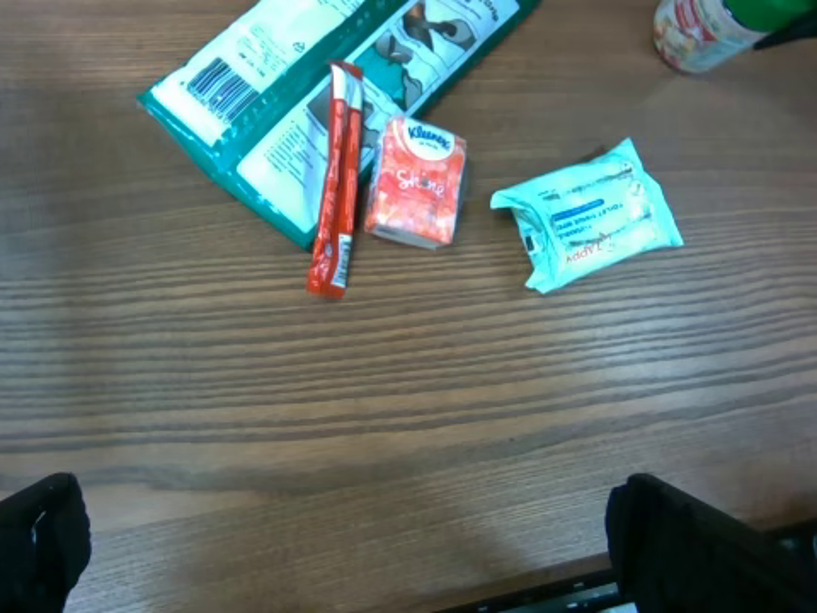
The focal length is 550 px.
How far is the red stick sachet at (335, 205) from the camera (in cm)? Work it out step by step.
Actual span ≈ 14.9 cm
Edges: (325, 295), (352, 65)
Span in the image = √((352 - 325)² + (295 - 65)²) = 232 px
Depth = focal length · actual span / span in the image = 550 · 14.9 / 232 = 35.3 cm
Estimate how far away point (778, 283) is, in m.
0.42
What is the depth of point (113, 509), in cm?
31.5
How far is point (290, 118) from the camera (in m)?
0.35
